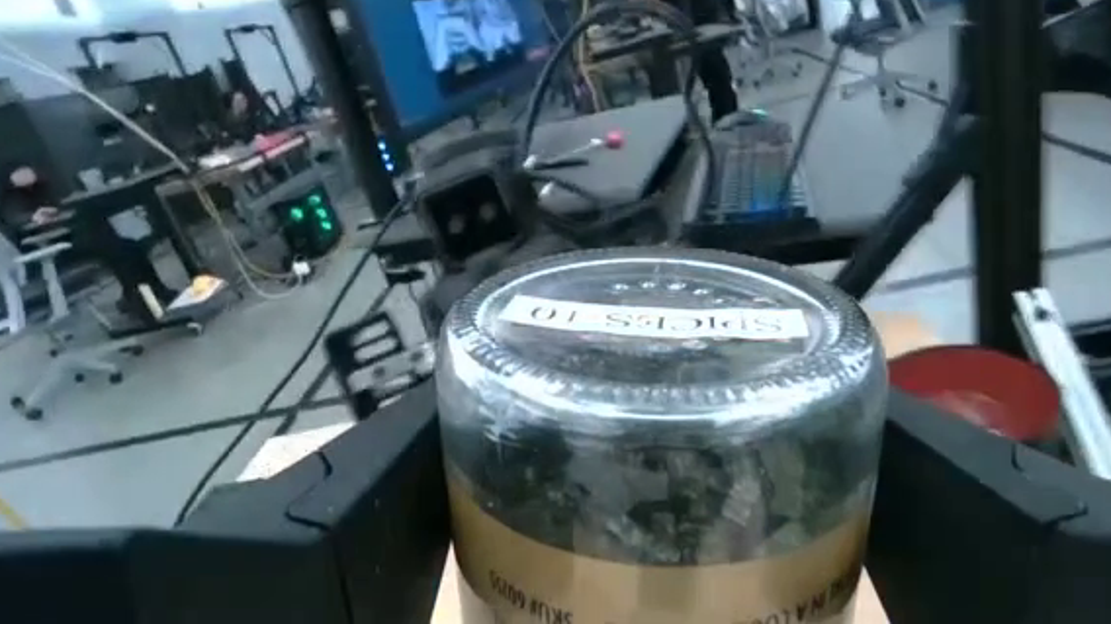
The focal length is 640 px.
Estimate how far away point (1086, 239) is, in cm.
211.8
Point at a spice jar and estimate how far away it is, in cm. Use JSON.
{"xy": [656, 433], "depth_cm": 6.5}
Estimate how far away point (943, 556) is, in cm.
7.2
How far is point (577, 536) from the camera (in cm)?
6.9
